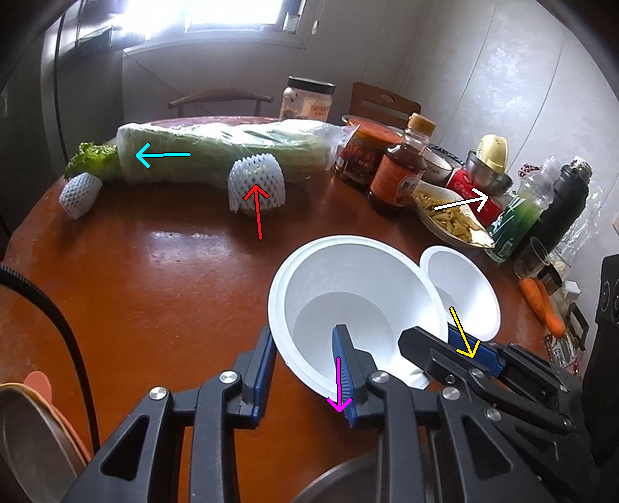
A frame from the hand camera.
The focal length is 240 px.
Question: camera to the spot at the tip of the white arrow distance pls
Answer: approximately 35.8 cm

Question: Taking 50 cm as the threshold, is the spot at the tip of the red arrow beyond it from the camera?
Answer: no

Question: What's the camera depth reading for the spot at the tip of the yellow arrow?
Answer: approximately 11.2 cm

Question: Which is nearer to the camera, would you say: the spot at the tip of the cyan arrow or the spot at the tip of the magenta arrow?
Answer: the spot at the tip of the magenta arrow

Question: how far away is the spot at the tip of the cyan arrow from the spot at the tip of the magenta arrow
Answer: approximately 34.0 cm

